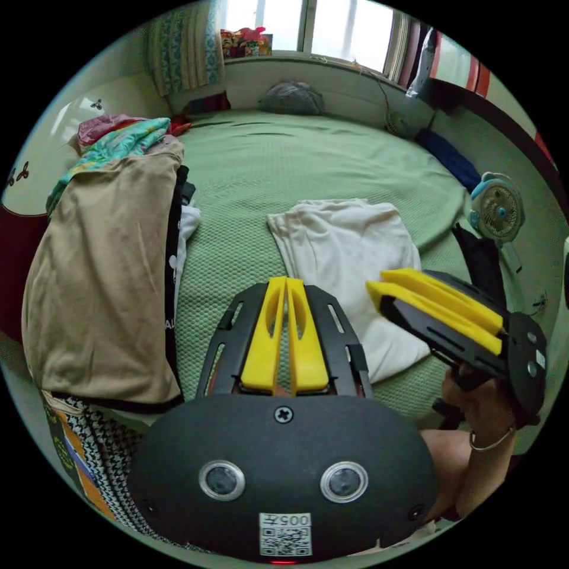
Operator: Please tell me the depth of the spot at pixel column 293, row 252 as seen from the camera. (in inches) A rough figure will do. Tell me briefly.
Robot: Looks like 9 in.
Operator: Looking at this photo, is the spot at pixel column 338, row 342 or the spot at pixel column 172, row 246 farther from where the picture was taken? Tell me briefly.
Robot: The spot at pixel column 172, row 246 is farther.
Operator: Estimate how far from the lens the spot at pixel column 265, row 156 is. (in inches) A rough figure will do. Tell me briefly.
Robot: About 14 in from the camera.
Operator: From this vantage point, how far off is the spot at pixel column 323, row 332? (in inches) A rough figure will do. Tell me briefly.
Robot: It's roughly 3 in from the lens.
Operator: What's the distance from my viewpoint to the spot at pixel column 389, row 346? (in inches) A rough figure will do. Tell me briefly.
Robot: 8 in, roughly.
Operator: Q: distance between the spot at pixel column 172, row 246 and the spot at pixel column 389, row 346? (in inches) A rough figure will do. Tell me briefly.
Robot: Roughly 12 in.
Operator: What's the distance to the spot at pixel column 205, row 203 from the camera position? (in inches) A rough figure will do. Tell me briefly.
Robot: About 11 in.
